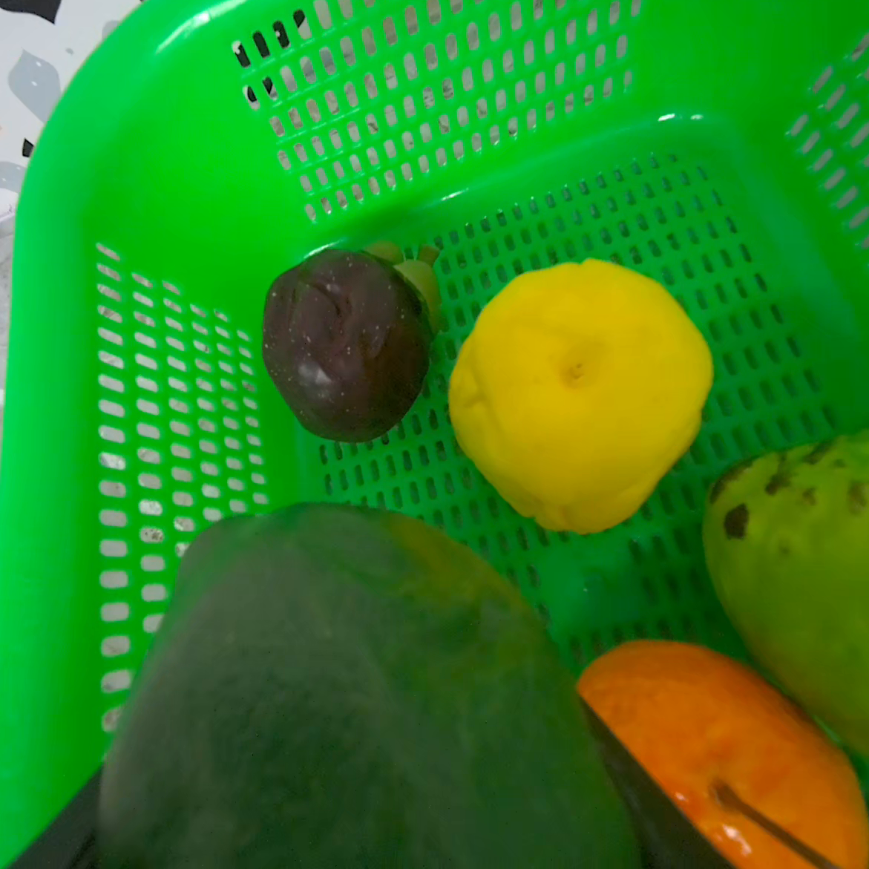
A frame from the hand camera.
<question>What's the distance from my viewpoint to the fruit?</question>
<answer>approximately 11.7 cm</answer>
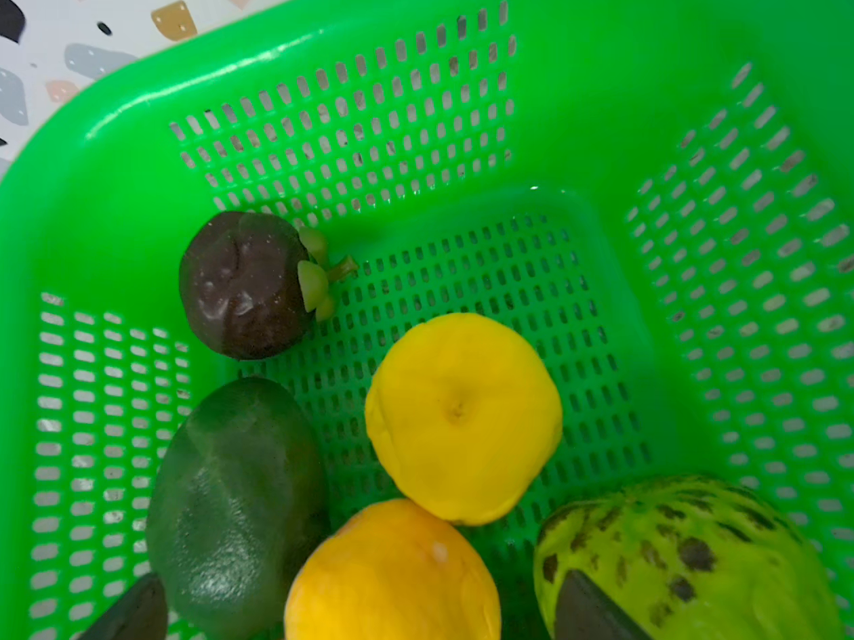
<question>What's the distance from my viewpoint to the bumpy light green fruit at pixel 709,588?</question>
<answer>approximately 10.9 cm</answer>
